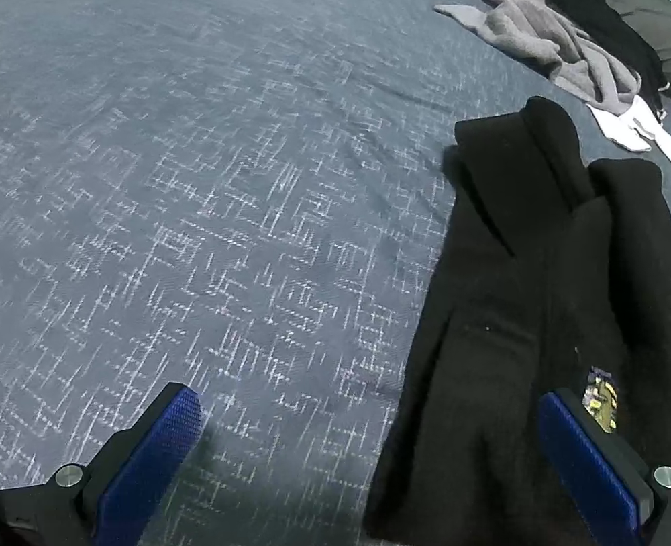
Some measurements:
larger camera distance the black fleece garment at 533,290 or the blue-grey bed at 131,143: The blue-grey bed
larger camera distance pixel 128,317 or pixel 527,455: Pixel 128,317
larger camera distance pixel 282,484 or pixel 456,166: Pixel 456,166
